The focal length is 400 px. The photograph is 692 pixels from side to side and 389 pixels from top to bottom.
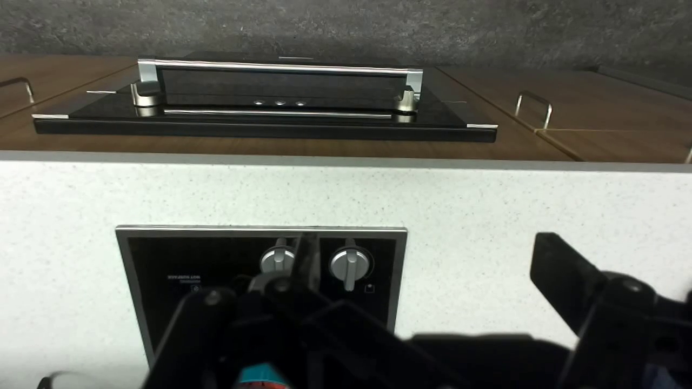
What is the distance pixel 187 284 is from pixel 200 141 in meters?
0.177

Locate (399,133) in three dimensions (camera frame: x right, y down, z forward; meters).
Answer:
(0.066, -0.080, 0.511)

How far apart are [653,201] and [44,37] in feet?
4.615

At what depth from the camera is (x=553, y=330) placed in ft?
1.649

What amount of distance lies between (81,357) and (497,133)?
1.998 feet

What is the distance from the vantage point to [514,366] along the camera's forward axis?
8.7 cm

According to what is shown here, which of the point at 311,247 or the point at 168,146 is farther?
the point at 168,146

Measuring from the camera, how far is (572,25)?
3.593 feet

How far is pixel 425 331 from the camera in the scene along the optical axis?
493mm

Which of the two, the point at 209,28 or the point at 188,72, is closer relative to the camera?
the point at 188,72

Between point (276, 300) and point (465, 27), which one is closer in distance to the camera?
point (276, 300)

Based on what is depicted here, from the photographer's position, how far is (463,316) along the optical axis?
485 millimetres

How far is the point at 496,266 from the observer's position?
45.1 cm

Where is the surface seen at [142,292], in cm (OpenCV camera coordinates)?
(-22.6, 10.8, 43.9)

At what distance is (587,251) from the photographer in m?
0.448

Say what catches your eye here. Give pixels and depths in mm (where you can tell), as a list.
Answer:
- white countertop (465, 206): 412 mm
- blue pot (260, 372)

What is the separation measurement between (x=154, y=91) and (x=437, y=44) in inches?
31.62

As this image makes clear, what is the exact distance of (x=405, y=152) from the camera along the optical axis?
47.4 centimetres
